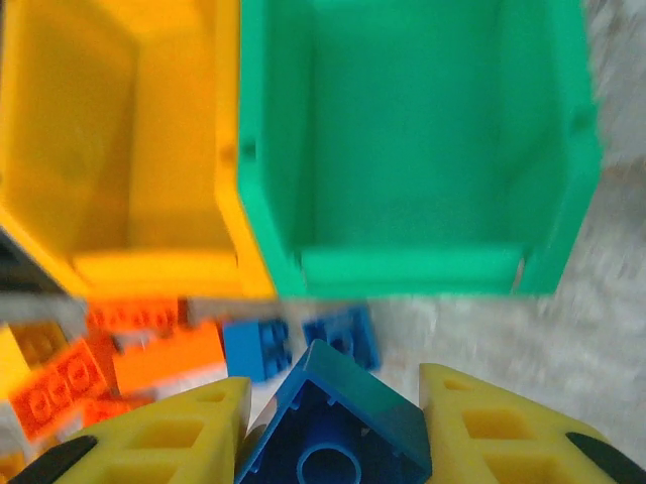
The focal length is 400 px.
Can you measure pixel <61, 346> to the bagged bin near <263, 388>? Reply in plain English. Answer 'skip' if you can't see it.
skip
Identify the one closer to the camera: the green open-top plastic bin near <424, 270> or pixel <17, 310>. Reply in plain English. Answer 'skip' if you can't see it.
That would be the green open-top plastic bin near <424, 270>.
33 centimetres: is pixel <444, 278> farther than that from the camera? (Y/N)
N.
